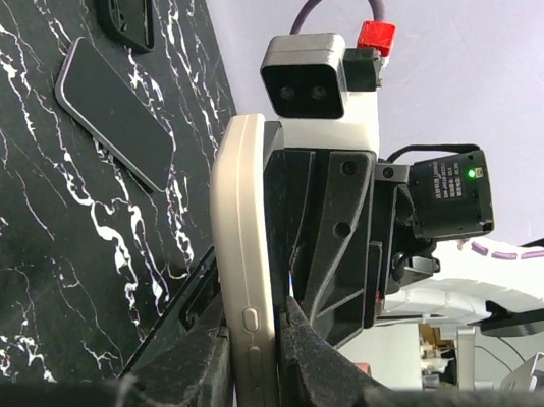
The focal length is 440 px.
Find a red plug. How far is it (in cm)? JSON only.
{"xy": [376, 31], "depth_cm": 23.0}
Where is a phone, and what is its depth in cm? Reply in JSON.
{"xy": [97, 99], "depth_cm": 36.9}
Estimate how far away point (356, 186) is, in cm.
22.3
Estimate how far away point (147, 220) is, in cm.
43.1
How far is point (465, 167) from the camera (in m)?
0.29
